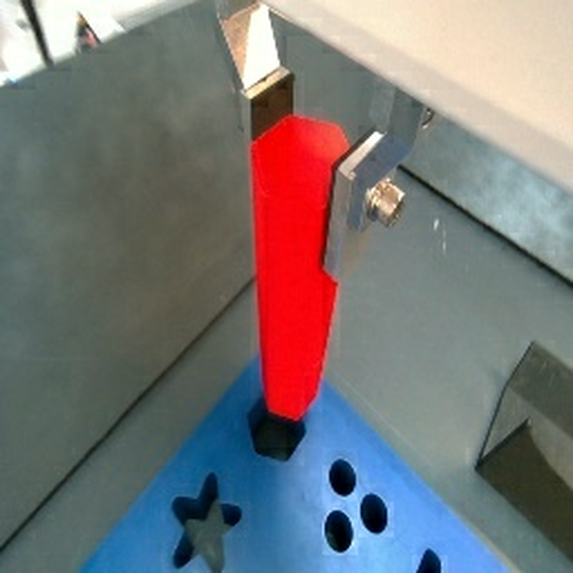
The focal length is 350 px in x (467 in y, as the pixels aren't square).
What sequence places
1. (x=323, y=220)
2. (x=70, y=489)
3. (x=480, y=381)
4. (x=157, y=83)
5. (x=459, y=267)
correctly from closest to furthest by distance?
1. (x=323, y=220)
2. (x=70, y=489)
3. (x=157, y=83)
4. (x=480, y=381)
5. (x=459, y=267)

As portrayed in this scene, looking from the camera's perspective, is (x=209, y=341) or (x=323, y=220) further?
(x=209, y=341)

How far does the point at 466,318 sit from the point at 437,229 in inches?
4.13

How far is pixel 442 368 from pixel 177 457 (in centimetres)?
25.9

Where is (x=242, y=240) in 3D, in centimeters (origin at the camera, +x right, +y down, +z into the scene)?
(-4.0, -3.9, 37.7)

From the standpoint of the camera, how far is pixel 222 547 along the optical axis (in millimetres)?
226

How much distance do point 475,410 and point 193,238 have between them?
297 millimetres

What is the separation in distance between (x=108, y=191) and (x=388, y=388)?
0.934 ft

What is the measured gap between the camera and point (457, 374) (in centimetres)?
34.8

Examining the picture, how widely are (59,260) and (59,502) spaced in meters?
0.143

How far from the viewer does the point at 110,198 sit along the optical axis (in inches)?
11.50

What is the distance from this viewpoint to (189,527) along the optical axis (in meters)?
0.237

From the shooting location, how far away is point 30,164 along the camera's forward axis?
256mm

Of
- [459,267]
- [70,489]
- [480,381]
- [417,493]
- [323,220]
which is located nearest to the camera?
[323,220]

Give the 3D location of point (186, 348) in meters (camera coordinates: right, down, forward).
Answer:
(-0.091, 0.044, 0.345)

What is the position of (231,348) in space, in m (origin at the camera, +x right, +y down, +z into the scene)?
(-0.048, 0.044, 0.349)

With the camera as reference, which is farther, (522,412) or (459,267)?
(459,267)

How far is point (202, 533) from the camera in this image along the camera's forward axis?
23.3cm

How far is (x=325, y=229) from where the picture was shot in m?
0.127

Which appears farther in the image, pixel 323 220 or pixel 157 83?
pixel 157 83

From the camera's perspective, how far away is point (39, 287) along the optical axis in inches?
10.29

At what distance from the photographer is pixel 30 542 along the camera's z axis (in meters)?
0.260

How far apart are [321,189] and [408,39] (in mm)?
56
